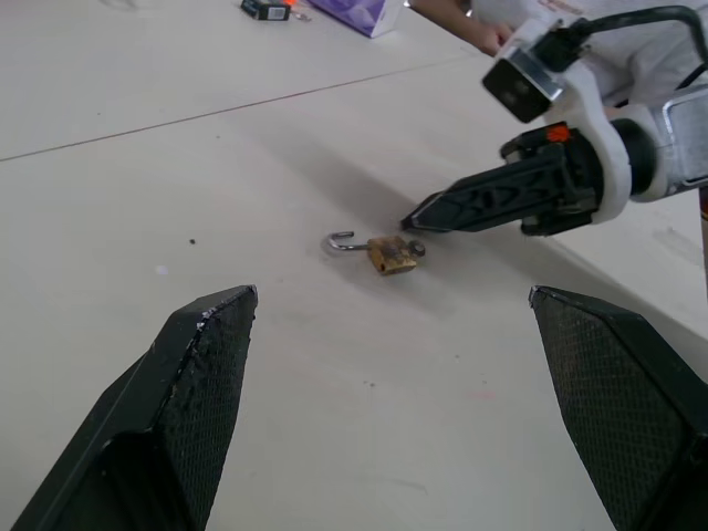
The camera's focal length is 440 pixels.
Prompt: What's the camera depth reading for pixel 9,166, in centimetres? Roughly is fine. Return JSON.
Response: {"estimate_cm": 21}

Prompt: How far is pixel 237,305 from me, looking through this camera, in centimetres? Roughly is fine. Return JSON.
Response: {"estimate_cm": 9}

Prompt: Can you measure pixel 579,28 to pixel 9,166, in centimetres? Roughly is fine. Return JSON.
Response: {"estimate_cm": 29}

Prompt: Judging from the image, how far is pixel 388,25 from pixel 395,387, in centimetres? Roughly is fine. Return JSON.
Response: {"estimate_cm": 54}

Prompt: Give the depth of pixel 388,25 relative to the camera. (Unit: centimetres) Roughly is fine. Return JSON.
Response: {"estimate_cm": 58}

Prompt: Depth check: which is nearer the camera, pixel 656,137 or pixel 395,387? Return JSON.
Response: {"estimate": "pixel 395,387"}

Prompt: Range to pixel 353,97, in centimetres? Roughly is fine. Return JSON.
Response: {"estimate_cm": 40}

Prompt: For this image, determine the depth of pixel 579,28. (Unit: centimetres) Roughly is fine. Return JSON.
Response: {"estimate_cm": 21}

